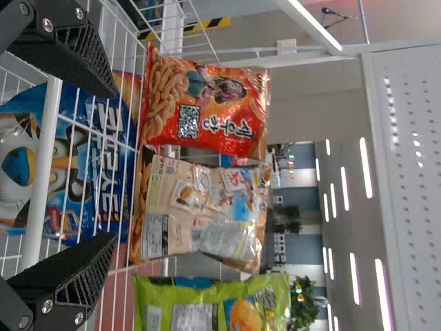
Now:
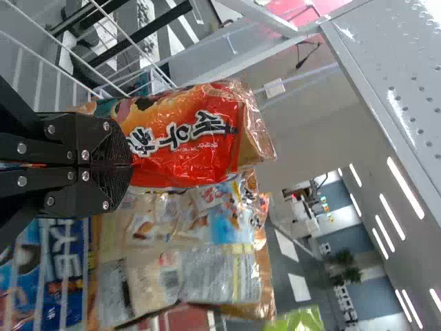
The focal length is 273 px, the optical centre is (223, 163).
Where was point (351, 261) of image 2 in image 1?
[297, 216]
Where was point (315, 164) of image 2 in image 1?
[299, 131]
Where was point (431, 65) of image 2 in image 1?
[429, 129]
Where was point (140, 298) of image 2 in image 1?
[175, 245]
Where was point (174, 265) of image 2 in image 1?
[202, 227]
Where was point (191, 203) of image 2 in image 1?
[221, 182]
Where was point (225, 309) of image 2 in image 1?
[226, 261]
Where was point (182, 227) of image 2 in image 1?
[212, 201]
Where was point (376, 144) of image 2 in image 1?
[358, 129]
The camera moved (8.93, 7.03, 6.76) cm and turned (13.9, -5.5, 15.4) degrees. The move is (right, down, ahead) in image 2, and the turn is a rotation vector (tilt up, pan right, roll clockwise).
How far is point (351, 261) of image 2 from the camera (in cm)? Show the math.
In image 1: (297, 216)
Lens distortion: small
Without the rotation = (297, 216) rotated by (-13.9, 5.5, -15.4) degrees = (355, 263)
Disparity in x = 355 - 351 = 4 px, too small to triangulate
Estimated depth ≈ 825.0 cm
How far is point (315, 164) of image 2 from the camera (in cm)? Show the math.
In image 1: (299, 131)
Lens distortion: small
Without the rotation = (299, 131) rotated by (-13.9, 5.5, -15.4) degrees = (324, 174)
Disparity in y = 174 - 164 = 10 px
Pixels from centre = 174 - 163 = 11 px
Depth = (focal length · move down - pixels from centre · move ahead) / disparity = (273 · 7.03 - 11 · 6.76) / 10 = (1919.19 - 74.36) / 10 = 1844.83 / 10 = 184.5 cm
